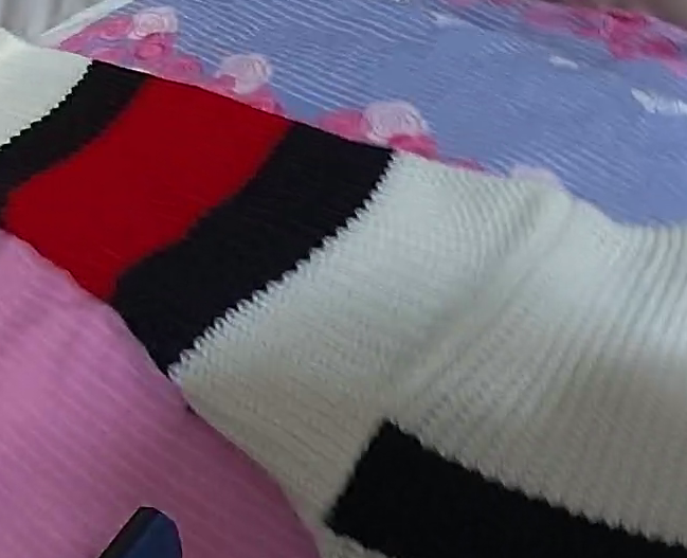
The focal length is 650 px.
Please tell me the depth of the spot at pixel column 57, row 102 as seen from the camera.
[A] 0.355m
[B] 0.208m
[A]

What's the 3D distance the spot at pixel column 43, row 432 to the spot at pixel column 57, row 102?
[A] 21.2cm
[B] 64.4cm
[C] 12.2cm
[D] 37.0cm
[A]

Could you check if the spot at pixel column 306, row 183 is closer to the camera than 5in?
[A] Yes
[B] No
[B]

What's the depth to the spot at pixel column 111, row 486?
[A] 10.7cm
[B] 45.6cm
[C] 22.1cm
[C]

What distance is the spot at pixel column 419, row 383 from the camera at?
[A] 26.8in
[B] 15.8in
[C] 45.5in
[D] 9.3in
[D]

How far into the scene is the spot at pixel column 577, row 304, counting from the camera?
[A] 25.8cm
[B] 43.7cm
[A]

